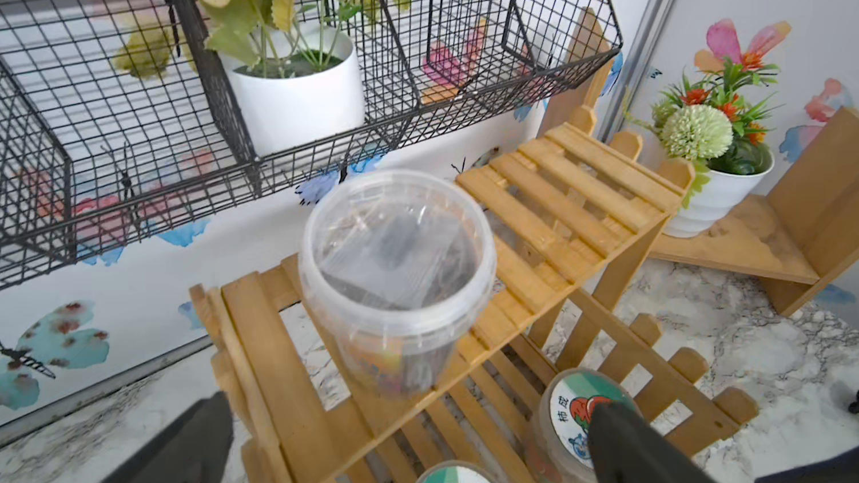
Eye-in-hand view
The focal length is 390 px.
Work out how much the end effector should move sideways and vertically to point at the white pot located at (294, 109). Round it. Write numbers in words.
three inches left and one inch up
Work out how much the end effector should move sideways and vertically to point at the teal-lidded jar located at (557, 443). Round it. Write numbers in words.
five inches right and eight inches down
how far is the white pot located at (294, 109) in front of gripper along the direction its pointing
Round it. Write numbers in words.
seven inches
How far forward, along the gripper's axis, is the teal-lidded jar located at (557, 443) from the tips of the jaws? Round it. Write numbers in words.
five inches
